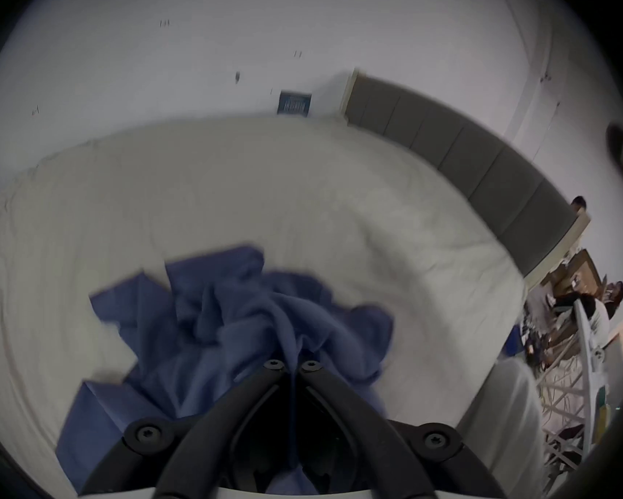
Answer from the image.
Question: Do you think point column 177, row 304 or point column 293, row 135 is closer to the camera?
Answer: Point column 177, row 304.

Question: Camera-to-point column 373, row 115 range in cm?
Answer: 80.8cm.

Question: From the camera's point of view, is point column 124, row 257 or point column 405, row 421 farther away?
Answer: Point column 124, row 257.

